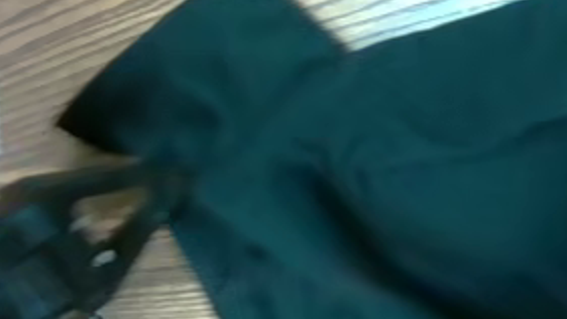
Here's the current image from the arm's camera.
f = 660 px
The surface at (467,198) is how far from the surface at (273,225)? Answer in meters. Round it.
Around 0.11 meters

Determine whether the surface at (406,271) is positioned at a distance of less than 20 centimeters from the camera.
Nope

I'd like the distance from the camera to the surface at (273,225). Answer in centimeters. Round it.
Around 38 centimeters

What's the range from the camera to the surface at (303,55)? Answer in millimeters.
Around 373 millimeters

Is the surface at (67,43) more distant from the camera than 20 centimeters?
Yep

